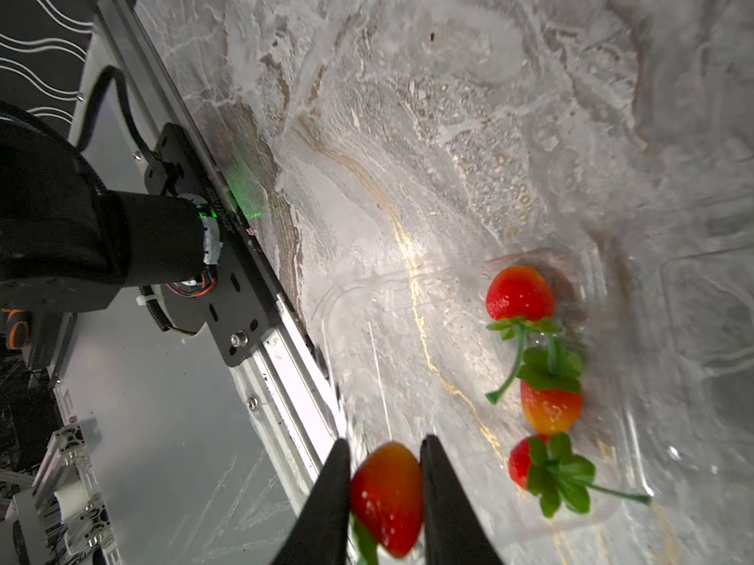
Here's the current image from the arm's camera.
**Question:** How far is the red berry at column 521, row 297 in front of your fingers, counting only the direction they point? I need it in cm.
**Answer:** Around 5.2 centimetres.

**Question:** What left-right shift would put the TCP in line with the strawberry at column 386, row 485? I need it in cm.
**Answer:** 0.2 centimetres to the left.

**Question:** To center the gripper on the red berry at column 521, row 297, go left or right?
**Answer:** Right.

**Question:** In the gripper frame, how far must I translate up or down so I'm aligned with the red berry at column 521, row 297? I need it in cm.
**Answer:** 2.3 centimetres up.

